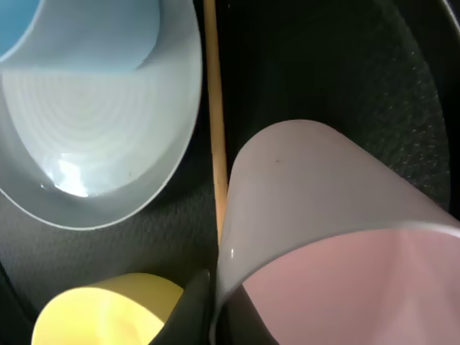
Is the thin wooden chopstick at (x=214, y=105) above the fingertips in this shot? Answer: Yes.
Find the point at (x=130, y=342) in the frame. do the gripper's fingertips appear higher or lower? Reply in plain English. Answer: In the frame, the gripper's fingertips appear higher than the point at (x=130, y=342).
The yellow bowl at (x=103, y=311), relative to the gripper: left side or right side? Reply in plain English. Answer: Going by the photo, left.
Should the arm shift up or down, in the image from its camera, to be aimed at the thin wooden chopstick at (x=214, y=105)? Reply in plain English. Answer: Looks like up.
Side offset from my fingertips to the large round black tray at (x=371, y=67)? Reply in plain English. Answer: From here, 73 mm to the right.
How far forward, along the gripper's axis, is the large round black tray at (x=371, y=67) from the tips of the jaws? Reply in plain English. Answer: 81 mm.
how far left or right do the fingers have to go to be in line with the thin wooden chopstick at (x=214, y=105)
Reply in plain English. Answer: Roughly 1 mm to the left.
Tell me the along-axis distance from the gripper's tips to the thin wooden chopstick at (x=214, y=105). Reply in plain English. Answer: About 98 mm along the axis.
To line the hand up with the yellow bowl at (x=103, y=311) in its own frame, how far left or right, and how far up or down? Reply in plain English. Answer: The gripper should go 67 mm to the left and 83 mm down.
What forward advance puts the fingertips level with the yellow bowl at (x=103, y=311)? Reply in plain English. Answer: Still 62 mm.
